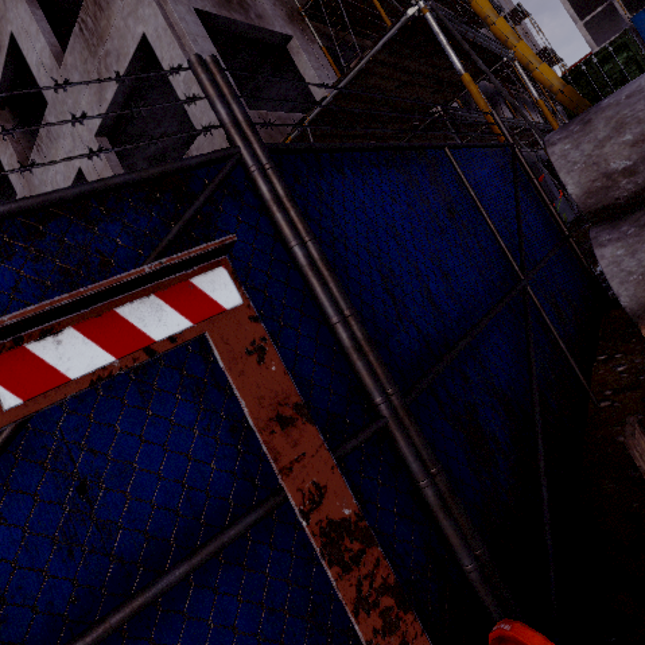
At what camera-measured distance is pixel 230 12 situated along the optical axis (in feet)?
26.5

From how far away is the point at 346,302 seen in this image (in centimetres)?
161

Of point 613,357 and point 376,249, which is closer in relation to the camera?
point 376,249

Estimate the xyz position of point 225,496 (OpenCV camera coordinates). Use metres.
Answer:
(-0.30, 0.53, 1.35)

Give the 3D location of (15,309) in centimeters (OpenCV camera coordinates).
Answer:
(-89, -4, 120)

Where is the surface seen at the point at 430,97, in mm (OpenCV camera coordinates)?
(1981, -4187, 7864)

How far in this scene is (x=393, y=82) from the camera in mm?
6420

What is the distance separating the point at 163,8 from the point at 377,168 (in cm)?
719

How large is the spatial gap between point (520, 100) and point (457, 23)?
2330 cm

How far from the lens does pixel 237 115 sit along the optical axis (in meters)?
1.61

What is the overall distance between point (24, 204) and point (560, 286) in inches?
156

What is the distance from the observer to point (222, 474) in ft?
4.45

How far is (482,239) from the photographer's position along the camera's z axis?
120 inches

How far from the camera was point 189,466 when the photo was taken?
129cm

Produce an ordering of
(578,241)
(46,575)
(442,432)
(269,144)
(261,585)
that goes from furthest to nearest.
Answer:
(578,241) > (442,432) > (269,144) > (261,585) > (46,575)

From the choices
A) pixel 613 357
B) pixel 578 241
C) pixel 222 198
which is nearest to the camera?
pixel 222 198

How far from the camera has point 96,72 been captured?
27.5 ft

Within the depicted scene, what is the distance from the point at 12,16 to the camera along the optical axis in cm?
964

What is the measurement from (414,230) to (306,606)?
5.87 feet

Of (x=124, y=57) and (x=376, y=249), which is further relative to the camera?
(x=124, y=57)

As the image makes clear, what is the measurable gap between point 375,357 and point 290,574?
0.74 meters

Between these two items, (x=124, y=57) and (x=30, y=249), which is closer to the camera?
(x=30, y=249)

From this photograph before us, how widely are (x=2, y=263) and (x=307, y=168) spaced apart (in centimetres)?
123
